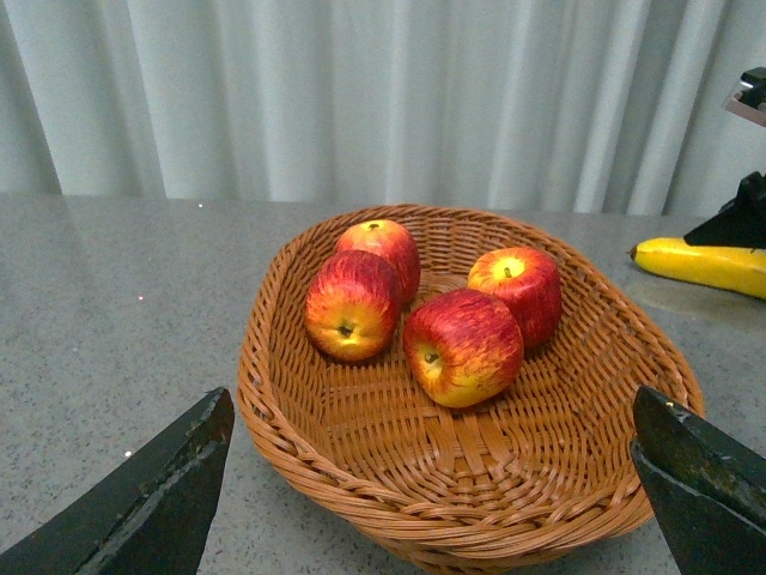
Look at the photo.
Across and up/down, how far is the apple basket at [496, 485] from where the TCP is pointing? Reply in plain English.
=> 0.049 m to the right and 0.138 m down, roughly.
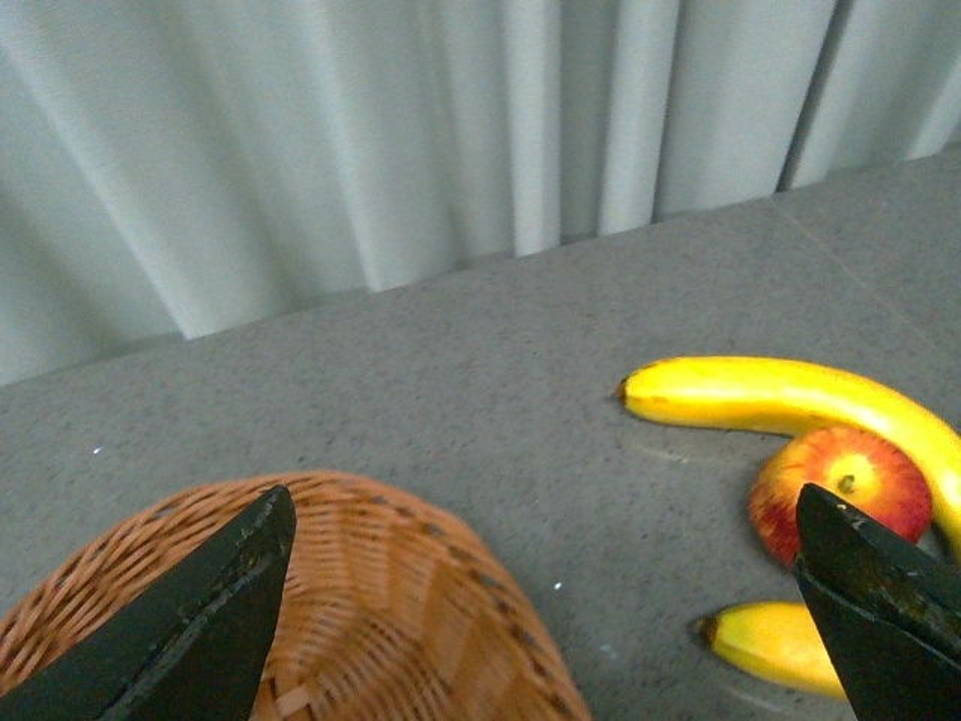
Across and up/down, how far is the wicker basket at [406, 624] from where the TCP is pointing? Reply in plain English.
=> 0.042 m to the left and 0.166 m down, roughly.
